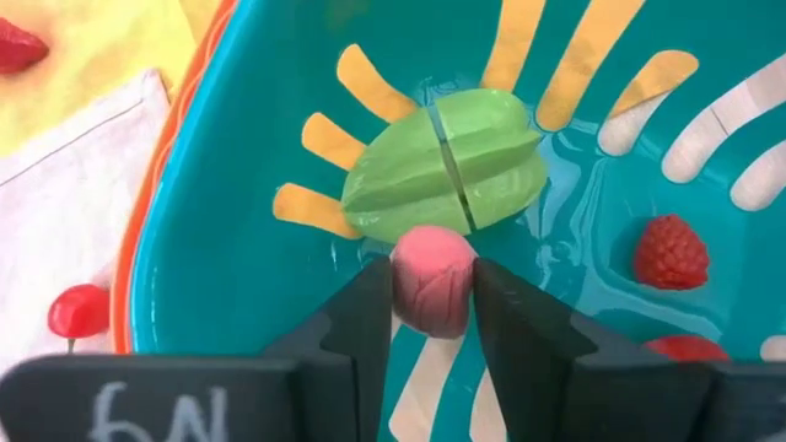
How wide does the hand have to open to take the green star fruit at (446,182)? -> about 5.0 centimetres
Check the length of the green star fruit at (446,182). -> about 7.8 centimetres
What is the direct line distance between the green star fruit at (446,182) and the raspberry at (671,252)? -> about 8.8 centimetres
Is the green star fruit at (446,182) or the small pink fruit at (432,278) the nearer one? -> the small pink fruit
